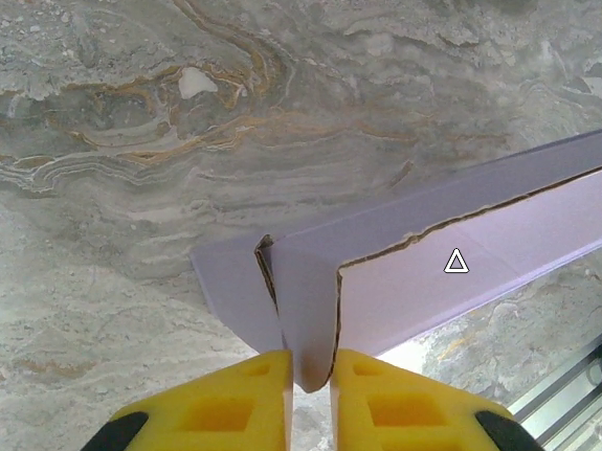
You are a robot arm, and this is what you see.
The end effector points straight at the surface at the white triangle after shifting 4.1 cm to the right and 1.1 cm up.
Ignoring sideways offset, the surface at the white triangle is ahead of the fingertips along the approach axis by 3.1 cm.
